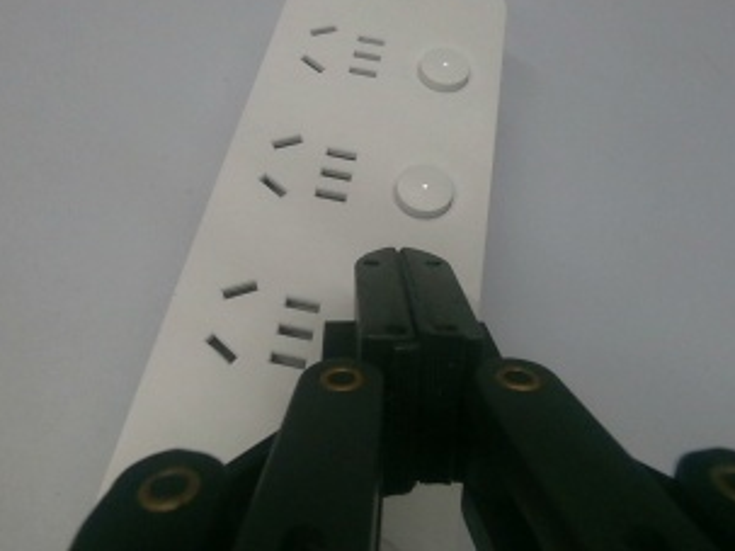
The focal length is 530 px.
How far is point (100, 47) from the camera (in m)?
0.186
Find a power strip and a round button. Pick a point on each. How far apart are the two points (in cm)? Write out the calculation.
Power strip: at (355, 178), depth ≈ 13.0 cm
Round button: at (425, 190), depth ≈ 12.8 cm
Offset in the image plane ≈ 1.7 cm
Depth offset = 13.0 − 12.8 = 0.2 cm
Distance = √(offset in the image plane² + depth offset²) = √(1.7² + 0.2²) = 1.7 cm
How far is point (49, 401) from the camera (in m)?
0.132
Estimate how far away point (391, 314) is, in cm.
7.6
